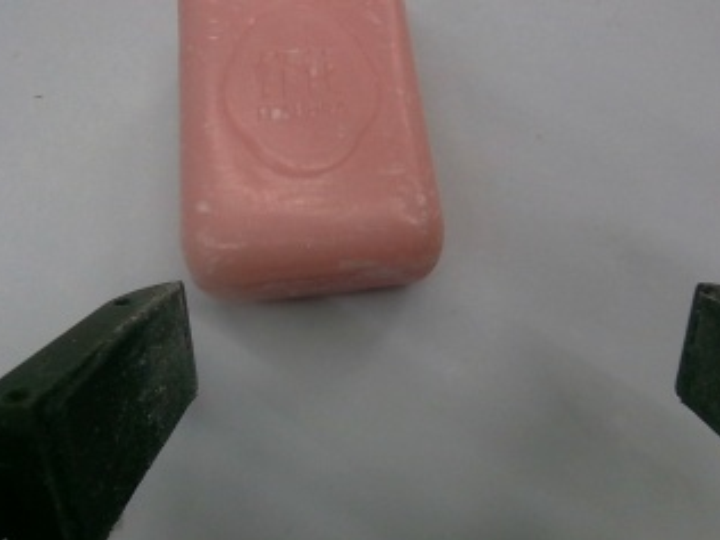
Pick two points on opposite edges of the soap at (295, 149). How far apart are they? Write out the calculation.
True size ≈ 4.8 cm
Opposite edges: (182, 151), (430, 148)
Size in pixels = √((430 − 182)² + (151 − 148)²) = 248 px
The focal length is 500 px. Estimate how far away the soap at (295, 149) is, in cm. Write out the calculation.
Distance from the camera = focal length × true size ÷ size in pixels = 500 × 4.8 ÷ 248 = 9.7 cm
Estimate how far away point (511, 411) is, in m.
0.11
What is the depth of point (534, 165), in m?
0.13
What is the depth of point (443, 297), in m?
0.12
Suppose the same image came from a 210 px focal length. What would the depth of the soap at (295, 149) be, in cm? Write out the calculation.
Distance from the camera = focal length × true size ÷ size in pixels = 210 × 4.8 ÷ 248 = 4.1 cm
